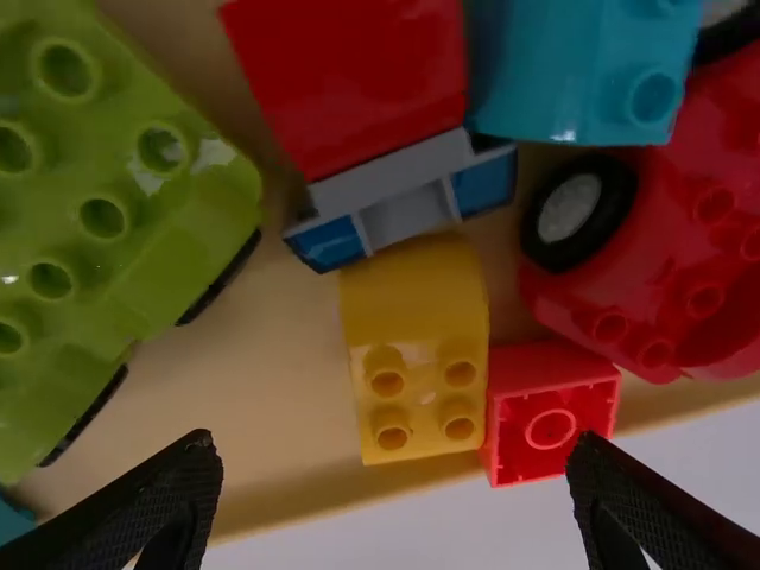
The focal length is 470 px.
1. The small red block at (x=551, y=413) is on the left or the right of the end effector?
right
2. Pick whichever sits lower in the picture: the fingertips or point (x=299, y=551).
point (x=299, y=551)
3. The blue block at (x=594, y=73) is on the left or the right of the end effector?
right
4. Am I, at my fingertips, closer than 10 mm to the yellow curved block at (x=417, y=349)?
nope
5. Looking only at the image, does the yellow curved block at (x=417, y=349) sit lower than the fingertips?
nope
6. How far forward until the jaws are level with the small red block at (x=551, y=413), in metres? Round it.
0.02
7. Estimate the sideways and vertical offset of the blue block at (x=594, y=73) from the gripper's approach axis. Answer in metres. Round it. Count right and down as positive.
(0.03, -0.07)
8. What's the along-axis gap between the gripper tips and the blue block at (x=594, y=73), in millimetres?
10
